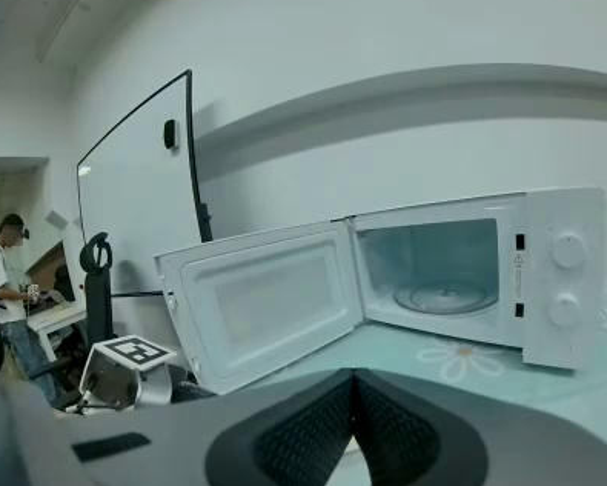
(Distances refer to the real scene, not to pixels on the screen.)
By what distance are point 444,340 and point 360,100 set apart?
91.8 cm

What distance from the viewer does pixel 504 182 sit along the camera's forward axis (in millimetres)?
659

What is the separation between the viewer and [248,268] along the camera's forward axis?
391 mm

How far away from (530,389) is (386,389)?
1.031 feet

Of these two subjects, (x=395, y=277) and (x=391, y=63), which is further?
(x=391, y=63)

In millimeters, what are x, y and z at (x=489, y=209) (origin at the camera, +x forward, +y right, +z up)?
(257, 256, 49)

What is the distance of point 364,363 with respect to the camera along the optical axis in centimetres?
37.1

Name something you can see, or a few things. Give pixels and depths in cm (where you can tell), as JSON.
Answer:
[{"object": "person", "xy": [0, 276]}, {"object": "whiteboard", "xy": [142, 194], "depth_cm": 100.7}, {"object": "microwave", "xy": [472, 262], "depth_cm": 49.2}]

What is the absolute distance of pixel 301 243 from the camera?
1.412 ft

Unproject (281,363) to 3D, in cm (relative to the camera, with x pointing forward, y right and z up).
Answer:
(40.4, -4.5, -22.2)

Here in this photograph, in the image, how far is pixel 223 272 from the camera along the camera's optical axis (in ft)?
1.213

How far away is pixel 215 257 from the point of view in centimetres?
35.9

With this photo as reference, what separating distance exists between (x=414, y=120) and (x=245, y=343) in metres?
0.924

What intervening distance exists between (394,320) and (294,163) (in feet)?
2.614

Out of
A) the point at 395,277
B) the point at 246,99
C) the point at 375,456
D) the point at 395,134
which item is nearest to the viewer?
the point at 375,456

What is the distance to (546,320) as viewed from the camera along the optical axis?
186mm

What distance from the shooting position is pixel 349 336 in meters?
0.477

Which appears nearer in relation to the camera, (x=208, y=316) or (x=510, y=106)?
(x=208, y=316)
